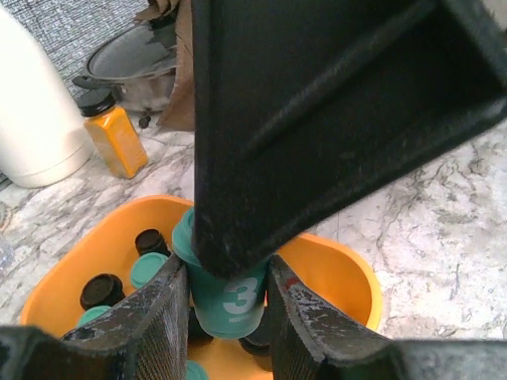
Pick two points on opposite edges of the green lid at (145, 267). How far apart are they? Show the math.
Physical size ≈ 3.3 cm
Edges: (131, 282), (160, 253)
Size in pixels = √((160 − 131)² + (282 − 253)²) = 41 px
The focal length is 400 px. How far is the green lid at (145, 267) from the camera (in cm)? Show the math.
Depth = focal length × physical size ÷ size in pixels = 400 × 3.3 ÷ 41 = 32.2 cm
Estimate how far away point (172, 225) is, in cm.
36.9
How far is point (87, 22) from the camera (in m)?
0.665
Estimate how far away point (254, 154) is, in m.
0.090
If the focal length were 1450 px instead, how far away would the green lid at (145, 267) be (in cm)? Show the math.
Depth = focal length × physical size ÷ size in pixels = 1450 × 3.3 ÷ 41 = 116.7 cm
